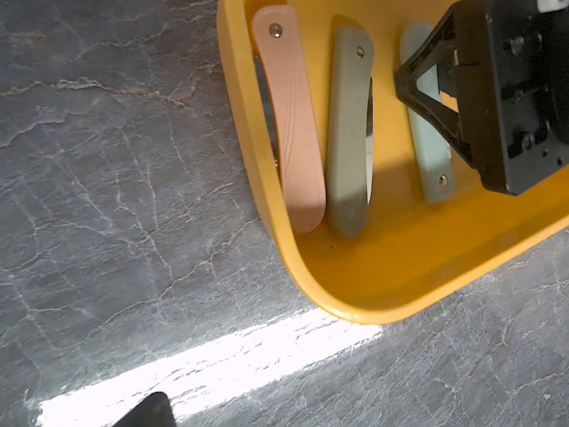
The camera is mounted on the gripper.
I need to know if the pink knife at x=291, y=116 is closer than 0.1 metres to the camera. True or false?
False

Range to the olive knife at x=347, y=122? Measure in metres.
About 0.21 metres

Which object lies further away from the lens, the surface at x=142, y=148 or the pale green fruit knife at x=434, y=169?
The pale green fruit knife at x=434, y=169

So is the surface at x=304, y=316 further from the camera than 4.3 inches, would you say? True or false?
True

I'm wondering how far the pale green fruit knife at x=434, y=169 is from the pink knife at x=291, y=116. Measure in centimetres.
About 9 centimetres

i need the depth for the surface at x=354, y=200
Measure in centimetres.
About 22 centimetres

